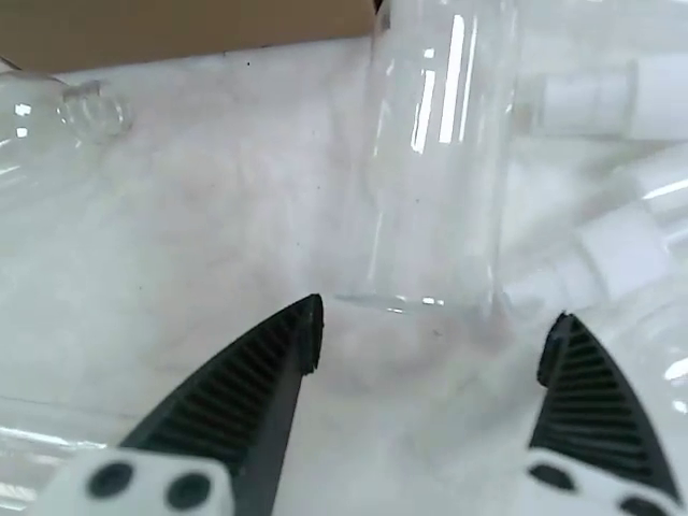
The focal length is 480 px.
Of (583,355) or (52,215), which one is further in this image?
(52,215)

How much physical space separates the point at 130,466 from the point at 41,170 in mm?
170

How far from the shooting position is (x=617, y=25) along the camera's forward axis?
6.40 inches

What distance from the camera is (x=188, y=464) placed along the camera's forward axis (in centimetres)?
7.7

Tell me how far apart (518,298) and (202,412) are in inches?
3.95

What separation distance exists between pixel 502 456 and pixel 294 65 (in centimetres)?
15.3

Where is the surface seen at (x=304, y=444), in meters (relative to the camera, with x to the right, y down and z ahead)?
(-0.016, 0.060, 0.157)

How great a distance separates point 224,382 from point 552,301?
100mm

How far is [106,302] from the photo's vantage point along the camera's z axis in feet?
0.596

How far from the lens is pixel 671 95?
147 millimetres

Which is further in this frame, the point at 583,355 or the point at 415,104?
the point at 415,104

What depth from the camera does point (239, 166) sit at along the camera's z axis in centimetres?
18.1

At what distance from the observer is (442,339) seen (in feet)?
0.506

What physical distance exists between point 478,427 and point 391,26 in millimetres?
141

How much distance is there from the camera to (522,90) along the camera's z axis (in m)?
0.164

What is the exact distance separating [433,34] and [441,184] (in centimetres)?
5.6

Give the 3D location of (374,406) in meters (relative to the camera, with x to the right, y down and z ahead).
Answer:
(0.007, 0.047, 0.154)

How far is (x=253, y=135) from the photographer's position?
0.183 m

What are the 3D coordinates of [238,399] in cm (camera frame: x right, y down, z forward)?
(-2.3, 2.8, 9.7)

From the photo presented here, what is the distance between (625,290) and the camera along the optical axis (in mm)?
144

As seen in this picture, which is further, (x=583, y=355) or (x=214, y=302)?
(x=214, y=302)
